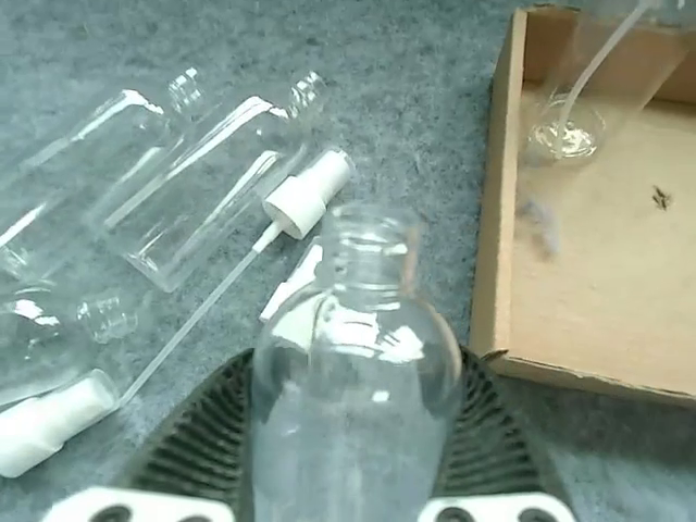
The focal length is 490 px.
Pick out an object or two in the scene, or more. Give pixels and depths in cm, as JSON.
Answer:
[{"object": "brown cardboard box", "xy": [496, 219], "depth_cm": 18.7}]

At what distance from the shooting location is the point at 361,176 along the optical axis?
23.0 centimetres

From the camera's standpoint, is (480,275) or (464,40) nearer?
(480,275)

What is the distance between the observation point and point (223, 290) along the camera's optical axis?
8.28 inches

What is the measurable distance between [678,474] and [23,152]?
0.314m

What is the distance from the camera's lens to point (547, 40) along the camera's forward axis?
8.62 inches

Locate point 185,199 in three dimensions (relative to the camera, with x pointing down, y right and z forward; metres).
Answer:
(-0.028, -0.080, 0.224)

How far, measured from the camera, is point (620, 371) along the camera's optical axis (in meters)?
0.200

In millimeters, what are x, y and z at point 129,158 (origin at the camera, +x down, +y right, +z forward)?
(-48, -108, 230)

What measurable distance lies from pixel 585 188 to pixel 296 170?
0.134 m

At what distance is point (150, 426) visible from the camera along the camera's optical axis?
0.628 ft

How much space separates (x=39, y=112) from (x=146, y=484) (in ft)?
0.752

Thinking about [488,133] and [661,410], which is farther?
[488,133]

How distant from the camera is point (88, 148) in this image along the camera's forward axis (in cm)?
23.2

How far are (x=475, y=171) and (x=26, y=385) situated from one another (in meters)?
0.212

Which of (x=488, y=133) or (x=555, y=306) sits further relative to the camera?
(x=488, y=133)

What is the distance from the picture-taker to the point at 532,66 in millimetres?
235

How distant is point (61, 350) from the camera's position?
0.200 meters
